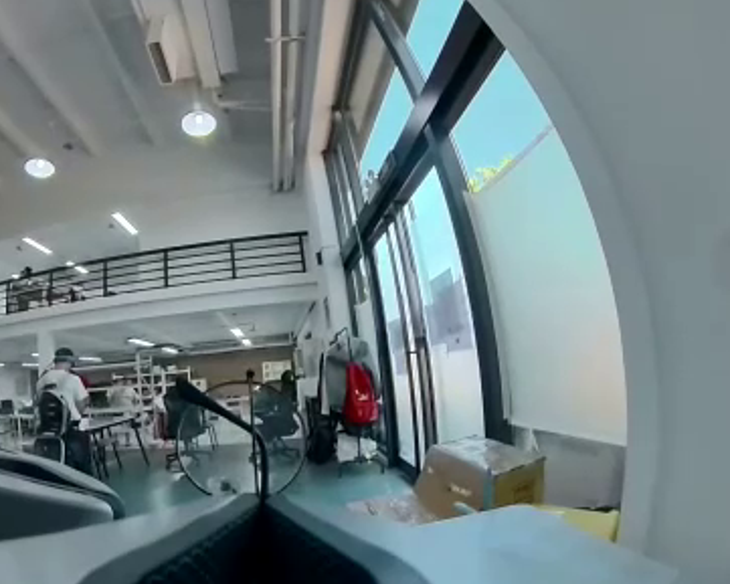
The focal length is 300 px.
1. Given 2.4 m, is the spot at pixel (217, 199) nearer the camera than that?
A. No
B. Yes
A
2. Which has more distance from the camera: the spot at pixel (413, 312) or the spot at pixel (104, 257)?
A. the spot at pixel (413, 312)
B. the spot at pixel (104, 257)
B
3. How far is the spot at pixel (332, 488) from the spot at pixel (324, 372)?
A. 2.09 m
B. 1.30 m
B
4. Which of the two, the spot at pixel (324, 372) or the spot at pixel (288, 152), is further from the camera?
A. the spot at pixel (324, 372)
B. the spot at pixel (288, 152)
B
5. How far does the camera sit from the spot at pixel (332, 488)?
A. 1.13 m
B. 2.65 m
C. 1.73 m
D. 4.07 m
B
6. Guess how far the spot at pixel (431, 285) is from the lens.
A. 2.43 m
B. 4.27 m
A
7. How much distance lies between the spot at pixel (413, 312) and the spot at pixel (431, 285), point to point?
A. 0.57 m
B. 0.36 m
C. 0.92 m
B
